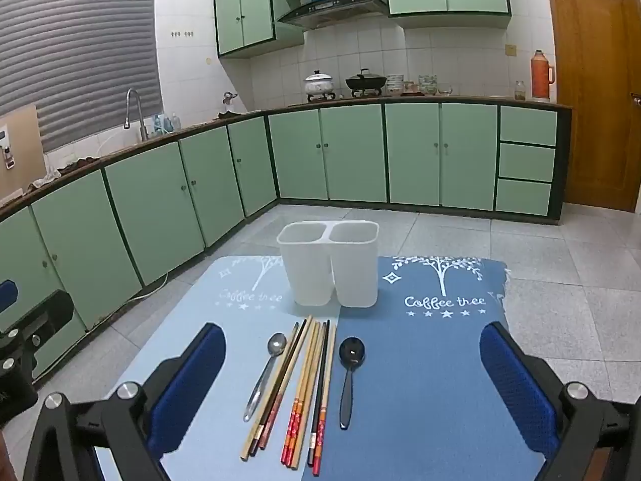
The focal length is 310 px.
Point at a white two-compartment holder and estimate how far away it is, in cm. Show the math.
Position in the image: (325, 255)
Edge pixels: (283, 262), (377, 264)
Size in the image = sqrt((377 - 283)**2 + (264 - 262)**2) = 94 px
Physical size ~ 14.3 cm
Distance = focal length * physical size / size in the image = 310 * 14.3 / 94 = 47.2 cm
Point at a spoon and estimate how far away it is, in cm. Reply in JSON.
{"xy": [277, 342], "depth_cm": 42.6}
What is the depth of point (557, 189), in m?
1.639
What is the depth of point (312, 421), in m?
0.308
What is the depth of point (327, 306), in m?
0.500
